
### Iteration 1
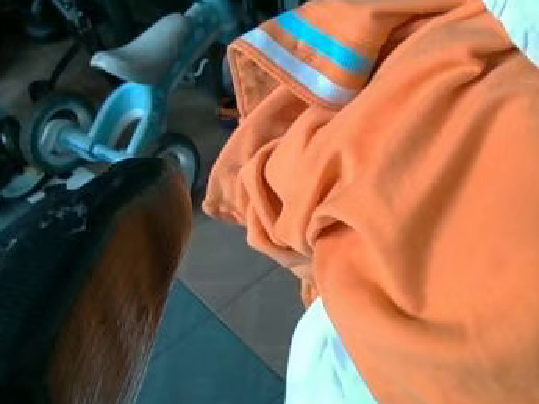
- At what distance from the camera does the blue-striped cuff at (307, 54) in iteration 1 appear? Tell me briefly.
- 10.7 in or so.
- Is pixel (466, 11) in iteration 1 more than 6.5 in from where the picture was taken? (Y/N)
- Y

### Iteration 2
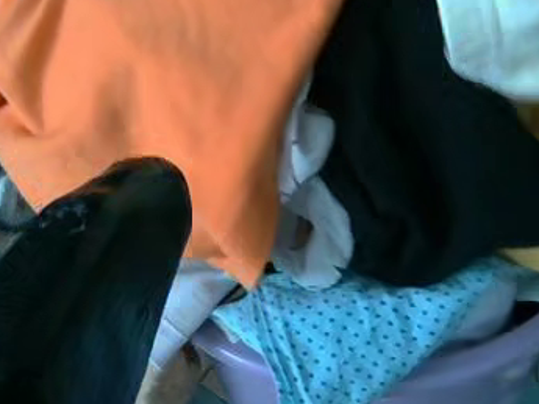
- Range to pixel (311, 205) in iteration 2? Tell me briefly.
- Estimated at 11.7 in.
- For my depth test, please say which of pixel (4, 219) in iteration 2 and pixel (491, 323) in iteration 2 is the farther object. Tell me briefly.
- Pixel (4, 219) in iteration 2, by depth.
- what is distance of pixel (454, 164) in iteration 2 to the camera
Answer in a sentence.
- I'd estimate 10.7 in.
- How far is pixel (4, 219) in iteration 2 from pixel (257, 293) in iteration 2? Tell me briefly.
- About 34.9 in, straight-line.
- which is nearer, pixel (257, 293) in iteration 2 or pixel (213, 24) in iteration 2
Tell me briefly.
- Pixel (213, 24) in iteration 2.
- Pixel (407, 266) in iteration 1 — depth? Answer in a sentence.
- It's roughly 7.8 in from the lens.
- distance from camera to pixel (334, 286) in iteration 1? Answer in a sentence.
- That's 8.7 in.
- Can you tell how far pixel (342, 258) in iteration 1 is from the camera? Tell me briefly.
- About 8.8 in.
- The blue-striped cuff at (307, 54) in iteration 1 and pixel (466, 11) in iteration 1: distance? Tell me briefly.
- 3.0 in or so.
